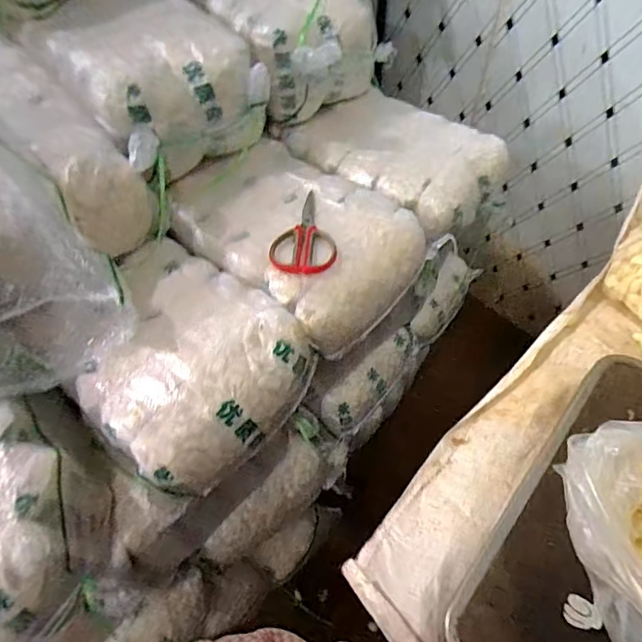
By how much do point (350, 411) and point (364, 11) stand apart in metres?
0.750

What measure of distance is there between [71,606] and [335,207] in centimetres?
63.5

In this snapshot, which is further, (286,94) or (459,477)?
(286,94)

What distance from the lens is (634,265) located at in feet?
1.964

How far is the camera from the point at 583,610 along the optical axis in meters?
0.347

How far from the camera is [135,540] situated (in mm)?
660

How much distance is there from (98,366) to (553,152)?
1.116 metres

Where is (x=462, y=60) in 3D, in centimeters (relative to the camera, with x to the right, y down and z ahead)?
(36.0, -66.4, 121.8)

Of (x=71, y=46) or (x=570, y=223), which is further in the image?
(x=570, y=223)

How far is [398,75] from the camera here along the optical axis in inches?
54.09

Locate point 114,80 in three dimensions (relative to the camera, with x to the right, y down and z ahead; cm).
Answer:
(-30.5, -35.5, 71.1)

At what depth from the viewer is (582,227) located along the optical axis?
1.226m

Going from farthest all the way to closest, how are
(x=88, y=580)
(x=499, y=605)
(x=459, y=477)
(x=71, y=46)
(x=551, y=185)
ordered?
(x=551, y=185)
(x=71, y=46)
(x=88, y=580)
(x=459, y=477)
(x=499, y=605)

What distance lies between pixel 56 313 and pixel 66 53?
403 mm

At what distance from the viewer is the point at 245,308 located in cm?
66.5

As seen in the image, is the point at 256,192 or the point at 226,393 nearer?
the point at 226,393

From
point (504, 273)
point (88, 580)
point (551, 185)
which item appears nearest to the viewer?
point (88, 580)

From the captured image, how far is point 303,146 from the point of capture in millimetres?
886

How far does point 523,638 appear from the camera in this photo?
0.342 metres

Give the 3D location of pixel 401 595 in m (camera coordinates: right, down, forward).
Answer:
(0.075, 0.256, 0.445)

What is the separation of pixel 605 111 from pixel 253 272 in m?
0.868

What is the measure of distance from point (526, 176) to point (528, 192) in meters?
0.046

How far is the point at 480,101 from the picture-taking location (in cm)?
123.6
